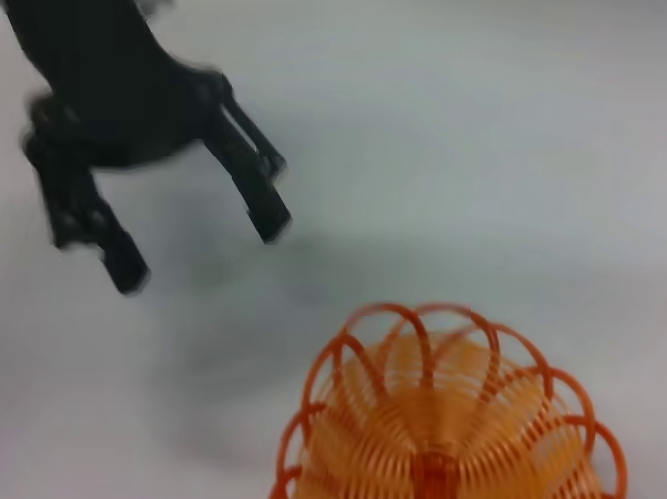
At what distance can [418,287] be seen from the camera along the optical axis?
356 mm

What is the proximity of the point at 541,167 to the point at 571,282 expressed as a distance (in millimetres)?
100

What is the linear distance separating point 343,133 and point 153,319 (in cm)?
19.0

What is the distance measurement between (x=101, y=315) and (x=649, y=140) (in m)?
0.37

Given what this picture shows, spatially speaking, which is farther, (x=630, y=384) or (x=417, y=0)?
(x=417, y=0)

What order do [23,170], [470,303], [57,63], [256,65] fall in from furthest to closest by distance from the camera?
[256,65] → [23,170] → [470,303] → [57,63]

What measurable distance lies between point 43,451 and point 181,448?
0.06 metres

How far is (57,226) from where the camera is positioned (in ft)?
0.87

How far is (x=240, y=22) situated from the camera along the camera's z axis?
0.55 m

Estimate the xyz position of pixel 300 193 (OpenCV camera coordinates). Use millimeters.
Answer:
(-20, -34, 406)

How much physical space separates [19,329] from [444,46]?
0.38m

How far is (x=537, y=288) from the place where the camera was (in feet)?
1.18

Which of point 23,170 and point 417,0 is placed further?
point 417,0

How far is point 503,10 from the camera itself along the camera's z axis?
0.59 m

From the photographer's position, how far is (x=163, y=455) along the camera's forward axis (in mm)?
284

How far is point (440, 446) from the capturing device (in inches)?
11.01

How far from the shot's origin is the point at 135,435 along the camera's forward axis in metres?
0.29

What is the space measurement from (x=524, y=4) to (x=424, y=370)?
17.07 inches

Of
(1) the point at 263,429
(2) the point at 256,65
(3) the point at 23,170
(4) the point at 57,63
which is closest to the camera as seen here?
(4) the point at 57,63

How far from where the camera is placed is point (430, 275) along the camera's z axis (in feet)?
1.19

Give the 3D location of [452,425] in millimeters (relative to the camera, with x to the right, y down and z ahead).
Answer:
(50, 74, 285)

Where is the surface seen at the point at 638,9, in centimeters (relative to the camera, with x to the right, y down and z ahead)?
(27.5, -21.7, 61.0)
